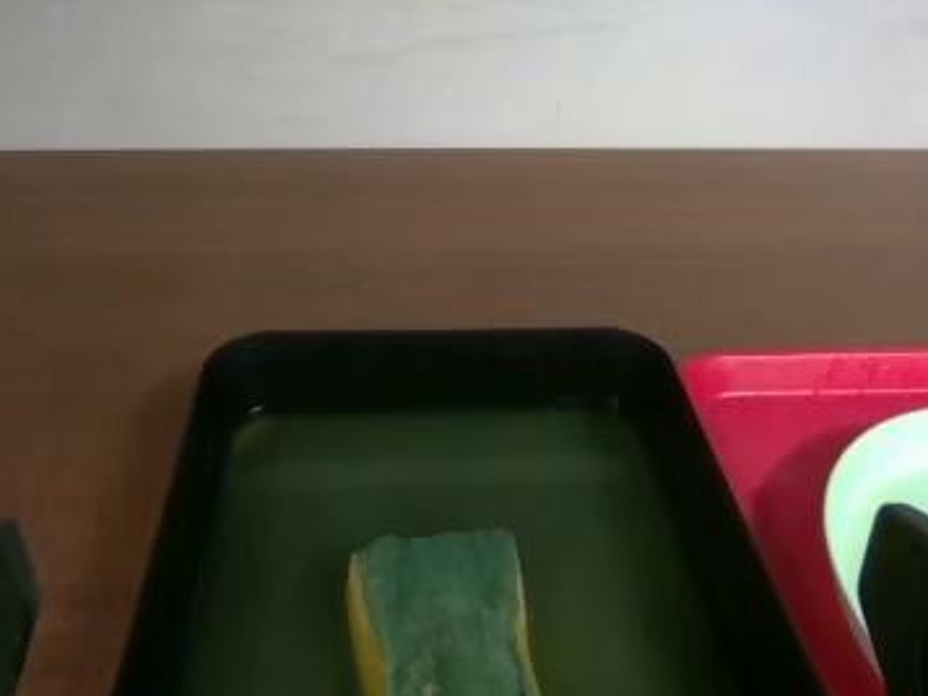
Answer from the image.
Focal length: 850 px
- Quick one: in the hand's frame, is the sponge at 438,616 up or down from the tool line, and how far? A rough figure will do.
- For the arm to point straight at the sponge at 438,616, its up/down shift in the gripper's own frame is 13 cm down.
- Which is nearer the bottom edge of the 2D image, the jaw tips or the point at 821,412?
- The jaw tips are closer to the bottom edge than the point at 821,412.
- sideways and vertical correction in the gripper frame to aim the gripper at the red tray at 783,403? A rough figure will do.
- Move the gripper 15 cm to the right and 16 cm down.
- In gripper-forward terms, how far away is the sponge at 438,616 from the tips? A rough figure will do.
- Approx. 11 cm.
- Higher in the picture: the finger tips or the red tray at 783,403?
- The red tray at 783,403 is higher in the picture.
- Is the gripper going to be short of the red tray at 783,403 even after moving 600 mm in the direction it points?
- no
